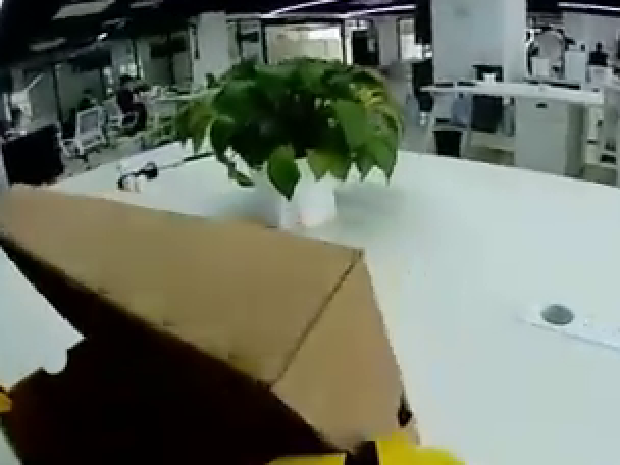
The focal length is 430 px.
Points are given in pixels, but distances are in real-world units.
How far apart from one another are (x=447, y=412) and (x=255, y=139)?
460mm

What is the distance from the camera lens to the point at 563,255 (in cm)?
54.0

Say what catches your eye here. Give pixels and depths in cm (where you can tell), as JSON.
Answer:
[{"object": "potted plant", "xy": [298, 129], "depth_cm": 62.3}, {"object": "lid", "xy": [184, 282]}]

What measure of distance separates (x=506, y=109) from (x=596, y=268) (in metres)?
3.848

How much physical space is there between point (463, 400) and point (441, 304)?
0.510 ft

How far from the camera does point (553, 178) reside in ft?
2.812

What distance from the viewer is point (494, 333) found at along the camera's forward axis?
1.359 feet

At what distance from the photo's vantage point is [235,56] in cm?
606.0

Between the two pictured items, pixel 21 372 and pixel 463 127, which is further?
pixel 463 127

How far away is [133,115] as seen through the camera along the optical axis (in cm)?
550.6

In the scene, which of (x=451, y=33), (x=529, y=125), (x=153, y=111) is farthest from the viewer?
(x=153, y=111)

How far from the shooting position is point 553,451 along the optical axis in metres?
0.263

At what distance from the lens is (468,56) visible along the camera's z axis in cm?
475.8

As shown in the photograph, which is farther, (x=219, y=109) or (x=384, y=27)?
(x=384, y=27)

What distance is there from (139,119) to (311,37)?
2.682m

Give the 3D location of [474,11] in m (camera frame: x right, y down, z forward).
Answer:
(1.936, -2.773, 4.527)

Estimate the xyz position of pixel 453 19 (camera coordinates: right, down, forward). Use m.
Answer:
(1.730, -2.720, 4.729)

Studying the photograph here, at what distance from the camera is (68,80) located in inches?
213.72
